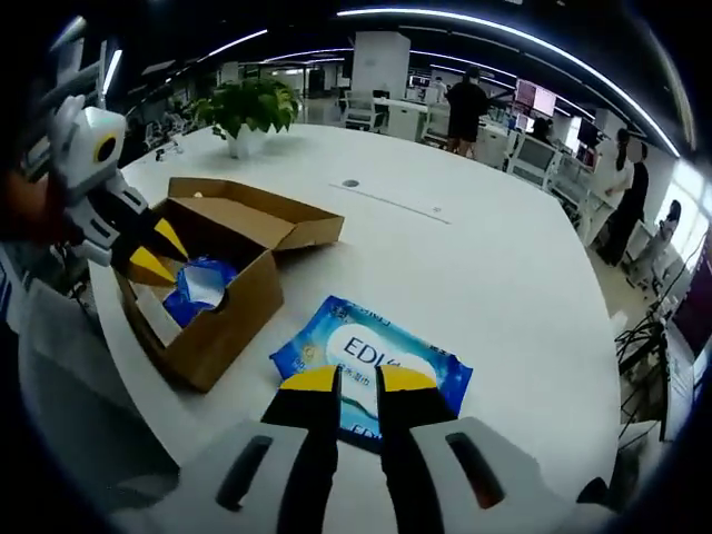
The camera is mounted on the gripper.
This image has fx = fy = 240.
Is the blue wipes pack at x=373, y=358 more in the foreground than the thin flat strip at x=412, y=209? Yes.
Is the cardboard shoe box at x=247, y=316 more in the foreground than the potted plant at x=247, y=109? Yes.
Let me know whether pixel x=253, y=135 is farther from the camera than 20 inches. Yes.
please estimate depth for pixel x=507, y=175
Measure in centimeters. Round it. 79 centimeters.
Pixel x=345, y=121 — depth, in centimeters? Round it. 310 centimeters.
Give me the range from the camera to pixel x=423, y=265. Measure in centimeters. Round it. 35 centimeters.
